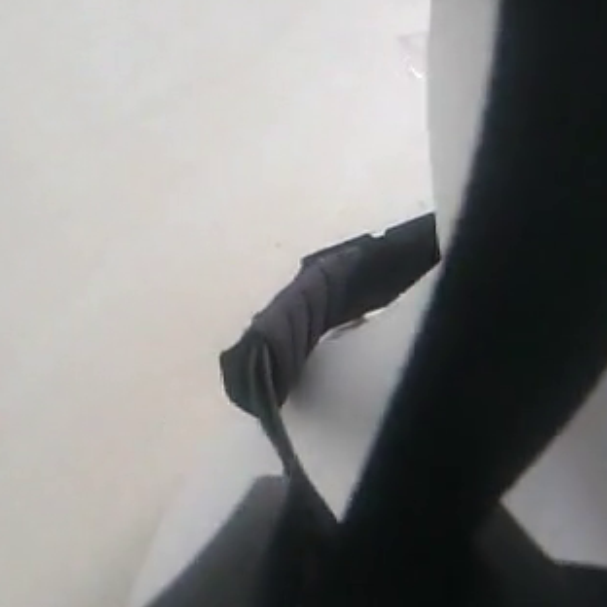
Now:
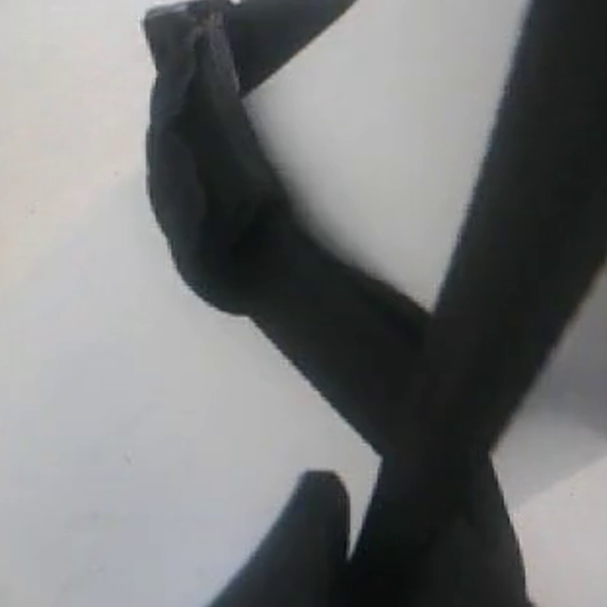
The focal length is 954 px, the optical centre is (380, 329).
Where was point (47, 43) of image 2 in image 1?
[190, 244]
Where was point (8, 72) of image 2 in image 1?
[163, 276]
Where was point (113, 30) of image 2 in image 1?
[241, 220]
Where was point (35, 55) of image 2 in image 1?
[182, 256]
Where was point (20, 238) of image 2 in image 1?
[185, 418]
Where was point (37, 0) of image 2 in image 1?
[179, 208]
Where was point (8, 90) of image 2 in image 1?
[164, 291]
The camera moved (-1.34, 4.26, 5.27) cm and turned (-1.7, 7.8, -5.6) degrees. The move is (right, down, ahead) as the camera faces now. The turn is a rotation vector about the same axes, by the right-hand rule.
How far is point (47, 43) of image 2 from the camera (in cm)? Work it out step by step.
Same point in image 1: (190, 244)
Lens distortion: small
With the camera's turn undone = (190, 244) rotated by (1.7, -7.8, 5.6) degrees = (61, 186)
Parallax in y = 186 - 43 = 143 px
Pixels from centre = 186 - 329 = -143 px
Depth = (focal length × move down - pixels from centre × move ahead) / parallax = (954 × 4.26 - (-143) × 5.27) / 143 = (4064.04 - (-753.61)) / 143 = 4817.65 / 143 = 33.7 cm
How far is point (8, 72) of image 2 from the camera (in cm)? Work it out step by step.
Same point in image 1: (163, 276)
Lens distortion: small
With the camera's turn undone = (163, 276) rotated by (1.7, -7.8, 5.6) degrees = (29, 216)
Parallax in y = 216 - 72 = 144 px
Pixels from centre = 216 - 329 = -113 px
Depth = (focal length × move down - pixels from centre × move ahead) / parallax = (954 × 4.26 - (-113) × 5.27) / 144 = (4064.04 - (-595.51)) / 144 = 4659.55 / 144 = 32.4 cm
